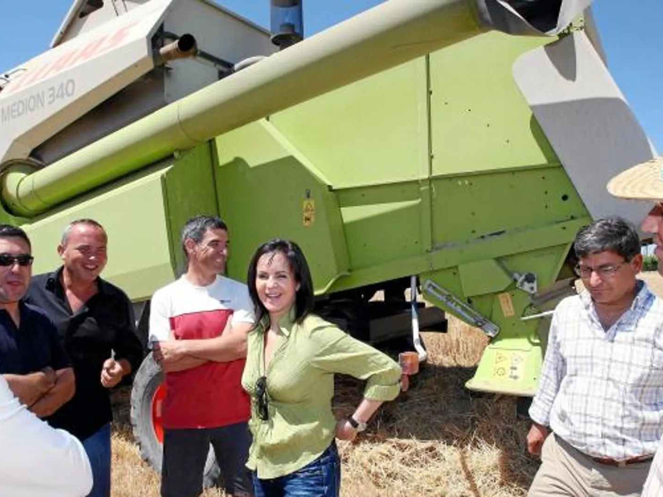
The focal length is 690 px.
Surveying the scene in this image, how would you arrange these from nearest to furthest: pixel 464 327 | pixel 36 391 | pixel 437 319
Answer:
pixel 36 391, pixel 437 319, pixel 464 327

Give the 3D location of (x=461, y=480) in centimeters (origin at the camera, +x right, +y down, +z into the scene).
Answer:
(80, 143, 428)

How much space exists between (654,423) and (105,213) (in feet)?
12.5

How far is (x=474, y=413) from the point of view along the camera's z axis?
16.3 feet

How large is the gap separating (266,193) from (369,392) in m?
2.38

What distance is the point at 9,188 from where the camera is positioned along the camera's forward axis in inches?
226

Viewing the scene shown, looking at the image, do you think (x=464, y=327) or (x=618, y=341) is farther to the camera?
(x=464, y=327)

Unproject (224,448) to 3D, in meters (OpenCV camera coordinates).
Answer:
(-0.50, 0.94, 3.22)

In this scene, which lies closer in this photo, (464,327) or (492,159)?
(492,159)

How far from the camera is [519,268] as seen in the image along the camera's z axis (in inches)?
157

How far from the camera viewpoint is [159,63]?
495 centimetres

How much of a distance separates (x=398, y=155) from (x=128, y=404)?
3535 millimetres

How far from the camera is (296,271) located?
2.66 meters

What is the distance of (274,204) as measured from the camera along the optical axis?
4612 mm

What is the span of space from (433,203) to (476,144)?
0.42 metres

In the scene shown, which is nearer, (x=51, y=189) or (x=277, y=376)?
(x=277, y=376)

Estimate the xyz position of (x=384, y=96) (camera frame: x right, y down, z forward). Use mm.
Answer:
(332, -962, 4392)

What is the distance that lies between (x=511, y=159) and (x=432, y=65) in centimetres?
77

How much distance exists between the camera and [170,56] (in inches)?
192

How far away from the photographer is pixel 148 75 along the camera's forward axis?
5223 millimetres

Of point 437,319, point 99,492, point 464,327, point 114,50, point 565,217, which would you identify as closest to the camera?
point 99,492

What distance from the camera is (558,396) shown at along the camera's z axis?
284cm

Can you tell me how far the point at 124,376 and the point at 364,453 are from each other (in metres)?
2.15
